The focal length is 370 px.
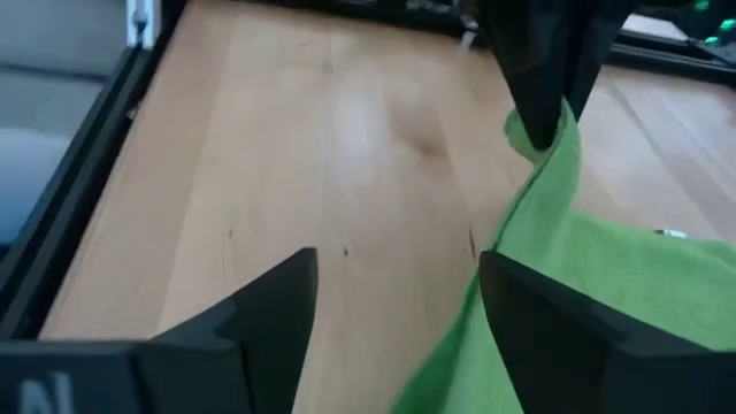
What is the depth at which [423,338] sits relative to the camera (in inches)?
8.12

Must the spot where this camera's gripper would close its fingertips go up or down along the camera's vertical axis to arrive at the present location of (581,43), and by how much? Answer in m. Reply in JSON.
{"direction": "up", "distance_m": 0.087}

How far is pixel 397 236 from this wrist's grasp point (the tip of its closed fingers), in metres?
0.137

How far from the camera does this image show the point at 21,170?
0.707 ft

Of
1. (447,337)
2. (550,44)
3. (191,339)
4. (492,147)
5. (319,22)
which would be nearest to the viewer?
(191,339)

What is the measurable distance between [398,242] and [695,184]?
321 mm

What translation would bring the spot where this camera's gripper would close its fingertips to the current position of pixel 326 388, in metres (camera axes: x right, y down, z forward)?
(-0.029, 0.070, 0.072)

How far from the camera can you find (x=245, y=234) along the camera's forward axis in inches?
8.79

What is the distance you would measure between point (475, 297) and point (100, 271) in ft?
0.679

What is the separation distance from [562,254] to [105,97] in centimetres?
34.1

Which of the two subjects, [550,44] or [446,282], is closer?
[550,44]

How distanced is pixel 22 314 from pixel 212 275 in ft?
0.269

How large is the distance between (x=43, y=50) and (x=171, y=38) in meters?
0.091

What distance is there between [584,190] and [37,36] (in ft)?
1.507

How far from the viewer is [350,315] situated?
0.206 meters

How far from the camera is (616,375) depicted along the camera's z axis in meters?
0.056

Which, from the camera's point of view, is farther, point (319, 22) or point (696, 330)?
point (319, 22)

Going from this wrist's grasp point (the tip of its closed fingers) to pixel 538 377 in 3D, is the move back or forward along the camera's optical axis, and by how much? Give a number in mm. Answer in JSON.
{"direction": "back", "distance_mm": 32}

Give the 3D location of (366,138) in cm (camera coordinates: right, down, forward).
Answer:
(0.1, -5.4, 29.8)

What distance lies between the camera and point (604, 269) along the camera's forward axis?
264mm

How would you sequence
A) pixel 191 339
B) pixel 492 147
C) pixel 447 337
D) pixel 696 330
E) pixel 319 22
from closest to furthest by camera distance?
pixel 191 339, pixel 447 337, pixel 696 330, pixel 492 147, pixel 319 22

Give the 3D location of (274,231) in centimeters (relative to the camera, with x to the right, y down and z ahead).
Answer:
(-5.5, 1.5, 22.9)

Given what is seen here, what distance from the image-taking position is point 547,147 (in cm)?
16.9

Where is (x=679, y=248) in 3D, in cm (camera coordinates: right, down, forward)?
(24.8, 3.3, 29.1)

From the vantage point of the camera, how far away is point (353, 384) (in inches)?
7.25

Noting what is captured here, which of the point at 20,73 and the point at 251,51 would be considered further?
the point at 251,51

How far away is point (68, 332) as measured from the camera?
0.173 metres
